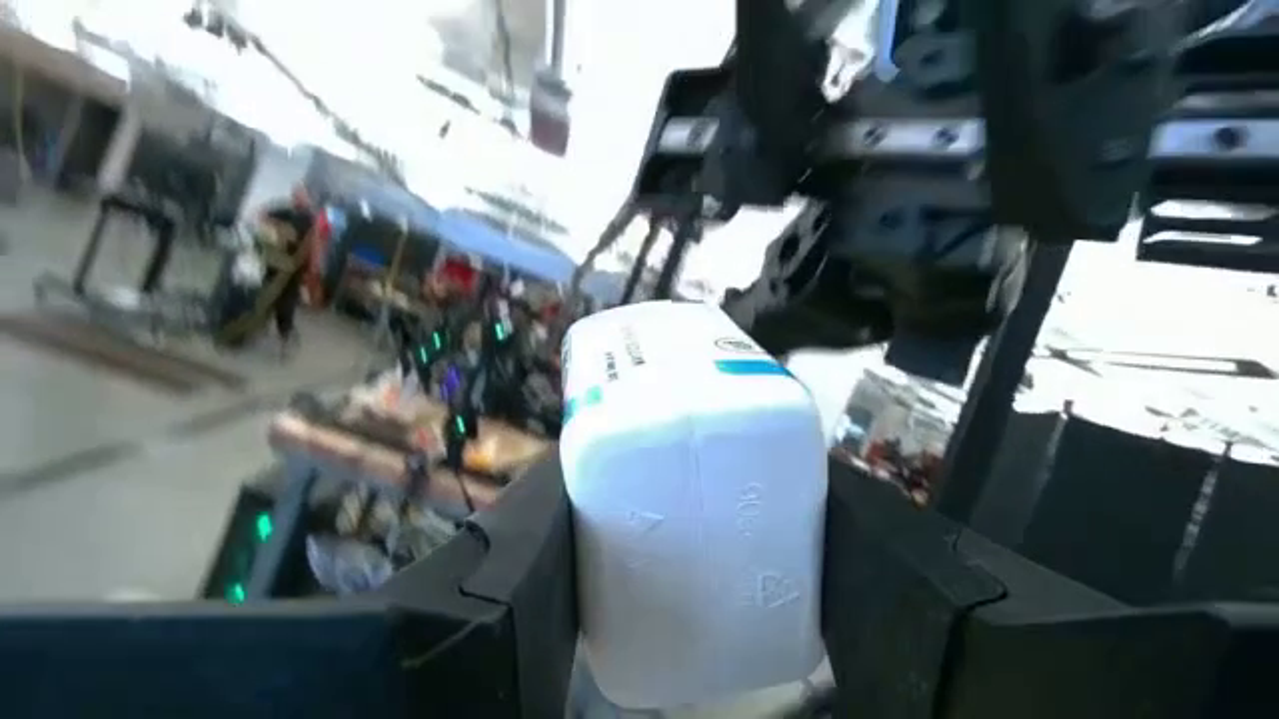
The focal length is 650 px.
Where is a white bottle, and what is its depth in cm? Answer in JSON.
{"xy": [690, 440], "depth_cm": 8.3}
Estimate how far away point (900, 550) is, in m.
0.07
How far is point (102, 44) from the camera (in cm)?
428.2
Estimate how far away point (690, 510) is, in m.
0.09
